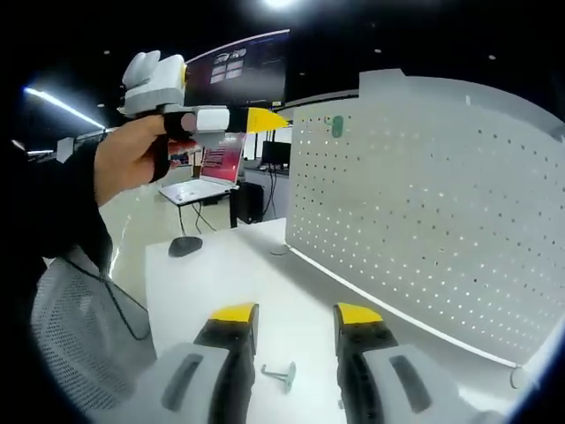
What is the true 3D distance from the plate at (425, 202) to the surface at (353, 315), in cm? 23.3
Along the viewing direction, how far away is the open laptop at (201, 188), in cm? 69.5
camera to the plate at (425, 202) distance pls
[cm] 22.7
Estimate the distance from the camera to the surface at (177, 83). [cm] 12.4
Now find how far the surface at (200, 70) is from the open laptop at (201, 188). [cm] 57.0
